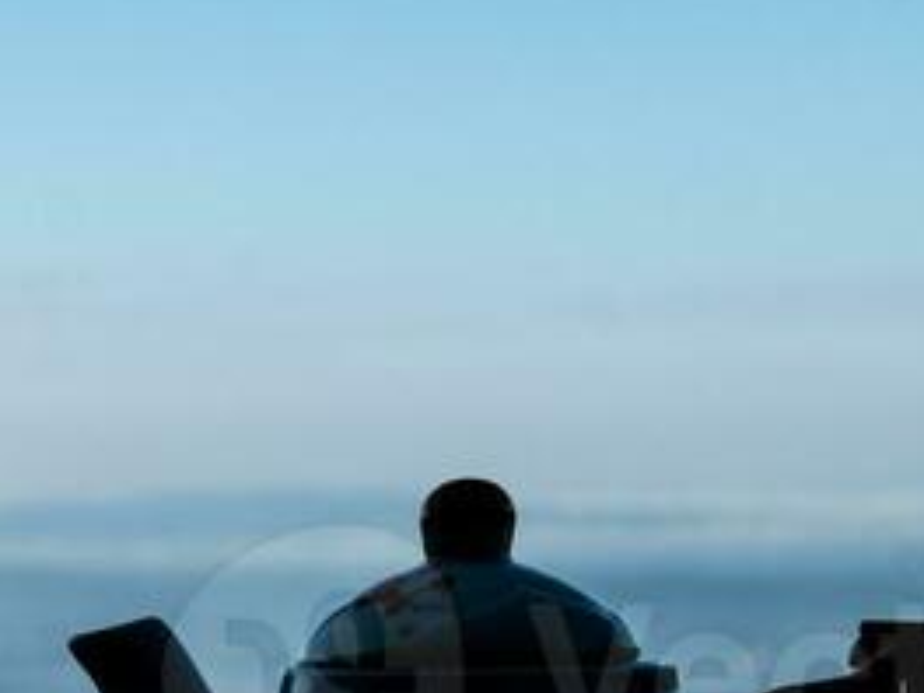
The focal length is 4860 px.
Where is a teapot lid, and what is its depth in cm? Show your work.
Pixel: (470, 607)
Endpoints: (327, 617), (614, 614)
Span in pixels = sqrt((614 - 327)^2 + (617 - 614)^2) = 287 px
True span ≈ 6.6 cm
Distance = focal length * true span / span in pixels = 4860 * 6.6 / 287 = 111.8 cm
